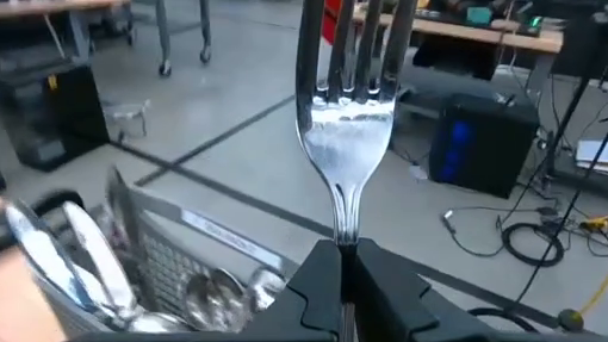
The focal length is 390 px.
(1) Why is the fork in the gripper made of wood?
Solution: It isn't; it looks like shiny metal.
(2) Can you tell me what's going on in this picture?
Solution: A black gripper holds a metal fork upright near a basket of cutlery, in a workshop-like room with tables, dark computer-like boxes and cables on the floor.
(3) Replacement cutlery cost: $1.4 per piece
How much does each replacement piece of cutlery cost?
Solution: $1.4 per piece
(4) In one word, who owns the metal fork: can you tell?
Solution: Unknown
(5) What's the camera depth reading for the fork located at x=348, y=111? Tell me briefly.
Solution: 0.11 meters from the camera.
